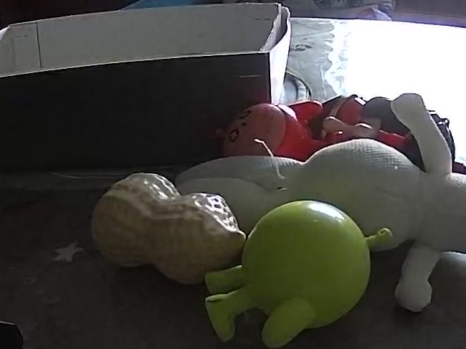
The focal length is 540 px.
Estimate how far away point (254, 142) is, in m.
0.27
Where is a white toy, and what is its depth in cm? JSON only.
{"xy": [440, 209], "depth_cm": 22.9}
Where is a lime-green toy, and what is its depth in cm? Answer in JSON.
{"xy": [305, 267], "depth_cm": 18.6}
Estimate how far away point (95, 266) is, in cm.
24.5
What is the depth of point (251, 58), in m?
0.29
